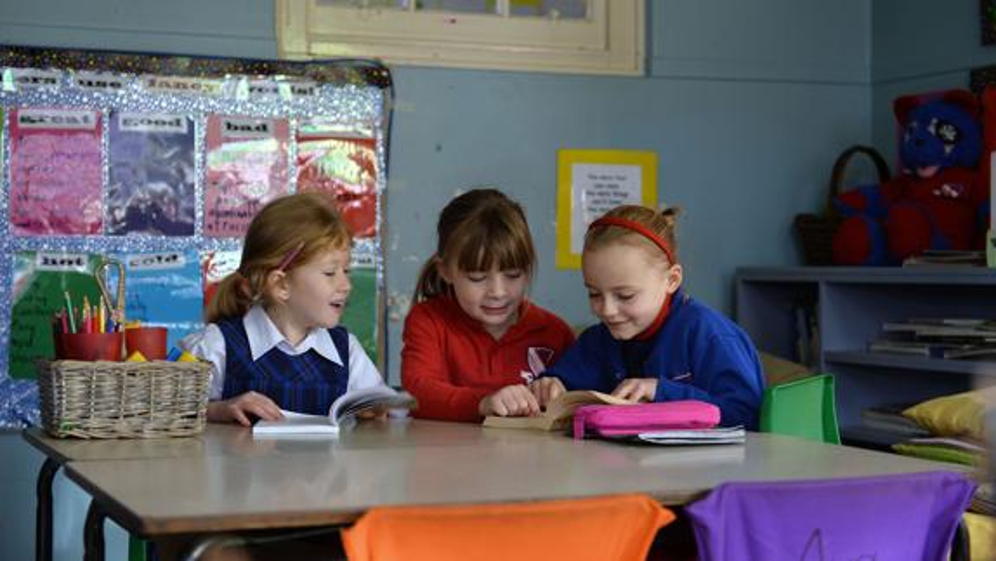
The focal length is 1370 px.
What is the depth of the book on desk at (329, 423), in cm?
237.3
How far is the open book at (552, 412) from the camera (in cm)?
231.6
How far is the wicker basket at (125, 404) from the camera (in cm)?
219.1
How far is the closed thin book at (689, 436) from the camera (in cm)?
210.2
